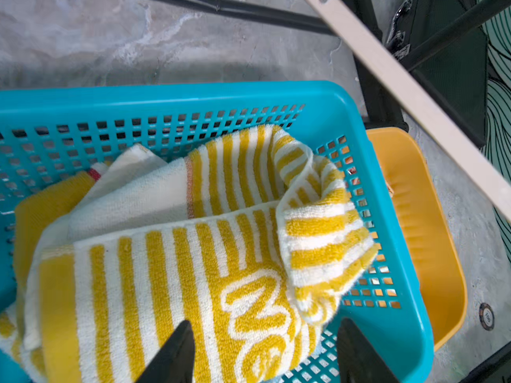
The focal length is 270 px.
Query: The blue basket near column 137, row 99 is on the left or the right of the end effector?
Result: Left
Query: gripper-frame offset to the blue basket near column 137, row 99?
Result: Left: 8.3 cm, up: 5.3 cm, forward: 11.3 cm
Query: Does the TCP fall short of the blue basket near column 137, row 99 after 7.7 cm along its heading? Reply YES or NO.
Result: YES
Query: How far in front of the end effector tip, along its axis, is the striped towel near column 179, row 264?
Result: 6.0 cm
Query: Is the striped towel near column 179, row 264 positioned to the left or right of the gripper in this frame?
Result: Left
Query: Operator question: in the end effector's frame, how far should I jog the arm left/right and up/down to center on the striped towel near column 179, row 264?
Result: Left: 5.3 cm, down: 2.9 cm
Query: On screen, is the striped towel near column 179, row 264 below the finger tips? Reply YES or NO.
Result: NO
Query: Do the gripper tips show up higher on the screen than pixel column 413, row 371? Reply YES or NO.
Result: YES
